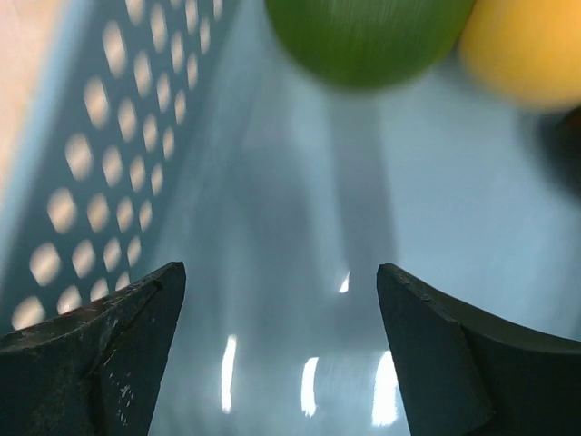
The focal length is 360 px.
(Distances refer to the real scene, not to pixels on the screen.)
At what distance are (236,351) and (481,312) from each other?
0.324ft

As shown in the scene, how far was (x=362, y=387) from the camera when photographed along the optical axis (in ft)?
0.497

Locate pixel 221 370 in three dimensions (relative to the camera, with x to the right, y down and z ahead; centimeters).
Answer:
(-2.9, 6.4, 15.2)

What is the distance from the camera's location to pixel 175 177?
0.147 metres

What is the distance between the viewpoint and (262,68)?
0.144m

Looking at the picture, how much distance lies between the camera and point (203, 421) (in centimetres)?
15.3

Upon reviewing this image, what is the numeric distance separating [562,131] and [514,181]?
1.10 inches

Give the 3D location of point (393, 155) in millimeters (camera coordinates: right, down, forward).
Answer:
(43, -27, 148)

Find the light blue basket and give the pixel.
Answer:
(117,137)

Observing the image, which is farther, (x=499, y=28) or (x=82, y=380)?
(x=499, y=28)

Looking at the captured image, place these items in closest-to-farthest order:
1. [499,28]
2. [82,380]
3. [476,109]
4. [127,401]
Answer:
[82,380] → [127,401] → [499,28] → [476,109]

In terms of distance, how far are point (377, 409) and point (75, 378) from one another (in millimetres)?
124

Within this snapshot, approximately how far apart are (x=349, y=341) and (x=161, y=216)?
0.095 meters

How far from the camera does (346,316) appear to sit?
0.150 metres

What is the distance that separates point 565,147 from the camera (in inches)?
5.76

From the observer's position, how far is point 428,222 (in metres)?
0.149

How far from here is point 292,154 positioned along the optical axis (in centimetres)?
14.6

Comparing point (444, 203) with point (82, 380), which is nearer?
point (82, 380)

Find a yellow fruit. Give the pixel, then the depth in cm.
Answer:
(530, 44), 11.9 cm

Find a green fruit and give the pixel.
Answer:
[368, 32]
